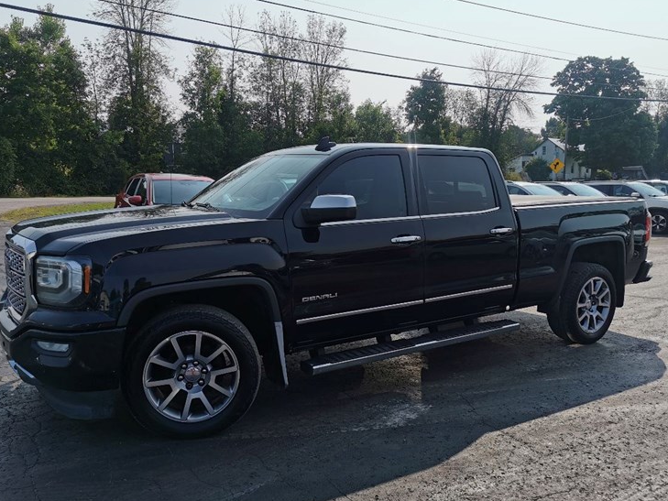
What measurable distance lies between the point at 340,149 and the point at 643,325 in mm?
4670

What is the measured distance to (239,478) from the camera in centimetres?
341

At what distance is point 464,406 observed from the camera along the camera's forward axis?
4.55 meters

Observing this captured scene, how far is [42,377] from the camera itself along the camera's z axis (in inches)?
140

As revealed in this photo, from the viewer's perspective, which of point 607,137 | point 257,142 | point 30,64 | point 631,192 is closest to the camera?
point 631,192

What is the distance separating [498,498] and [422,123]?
65.4m

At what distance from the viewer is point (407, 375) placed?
5296 mm

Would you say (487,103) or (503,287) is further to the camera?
(487,103)

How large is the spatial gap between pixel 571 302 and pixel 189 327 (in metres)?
3.98

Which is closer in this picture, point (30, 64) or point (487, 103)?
point (30, 64)

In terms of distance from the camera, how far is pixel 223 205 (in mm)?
4789

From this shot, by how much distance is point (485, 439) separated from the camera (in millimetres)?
3956

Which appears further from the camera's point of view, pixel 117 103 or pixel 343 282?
pixel 117 103

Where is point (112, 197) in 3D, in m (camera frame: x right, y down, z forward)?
(-14.14, -3.39, 37.93)

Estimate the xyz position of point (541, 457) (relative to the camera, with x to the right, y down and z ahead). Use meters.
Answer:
(1.29, 1.29, 3.69)

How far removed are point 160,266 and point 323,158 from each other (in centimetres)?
161

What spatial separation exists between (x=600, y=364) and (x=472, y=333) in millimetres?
1454

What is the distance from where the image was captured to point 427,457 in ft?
12.1

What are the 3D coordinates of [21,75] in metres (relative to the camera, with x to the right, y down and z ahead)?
(-21.12, -11.83, 40.28)

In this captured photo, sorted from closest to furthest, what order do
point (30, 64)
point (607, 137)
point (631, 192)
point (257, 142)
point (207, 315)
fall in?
1. point (207, 315)
2. point (631, 192)
3. point (30, 64)
4. point (257, 142)
5. point (607, 137)

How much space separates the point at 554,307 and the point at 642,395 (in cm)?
144

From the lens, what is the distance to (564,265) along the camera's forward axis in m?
5.92

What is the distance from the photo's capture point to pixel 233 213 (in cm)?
444
